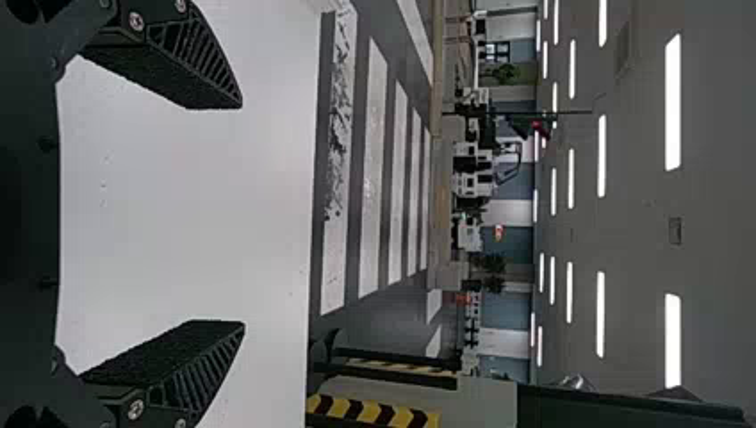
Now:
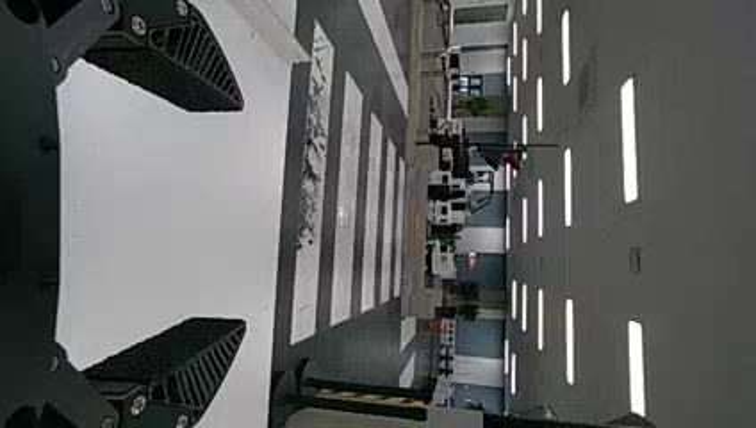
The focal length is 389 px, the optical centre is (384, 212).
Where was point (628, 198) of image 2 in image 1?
[669, 166]
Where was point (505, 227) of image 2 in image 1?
[533, 199]
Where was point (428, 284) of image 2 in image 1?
[454, 257]
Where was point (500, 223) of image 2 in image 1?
[527, 195]
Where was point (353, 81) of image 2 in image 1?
[378, 48]
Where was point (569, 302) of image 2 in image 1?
[600, 275]
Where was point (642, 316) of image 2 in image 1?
[679, 288]
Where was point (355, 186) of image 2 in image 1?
[381, 157]
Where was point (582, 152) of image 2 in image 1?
[618, 118]
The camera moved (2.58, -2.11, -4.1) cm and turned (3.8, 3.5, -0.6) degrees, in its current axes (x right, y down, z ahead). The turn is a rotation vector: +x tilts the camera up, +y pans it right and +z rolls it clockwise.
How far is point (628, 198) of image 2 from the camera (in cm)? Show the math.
In image 1: (669, 166)
Lens distortion: small
Corrected for the turn = (669, 166) rotated by (-3.8, -3.5, 0.6) degrees = (633, 196)
Parallax in x = 633 - 628 = 5 px, too small to triangulate
Depth ≈ 386.3 cm
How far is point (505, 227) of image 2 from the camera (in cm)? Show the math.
In image 1: (533, 199)
Lens distortion: small
Corrected for the turn = (533, 199) rotated by (-3.8, -3.5, 0.6) degrees = (506, 226)
Parallax in x = 506 - 505 = 1 px, too small to triangulate
Depth ≈ 1482.4 cm
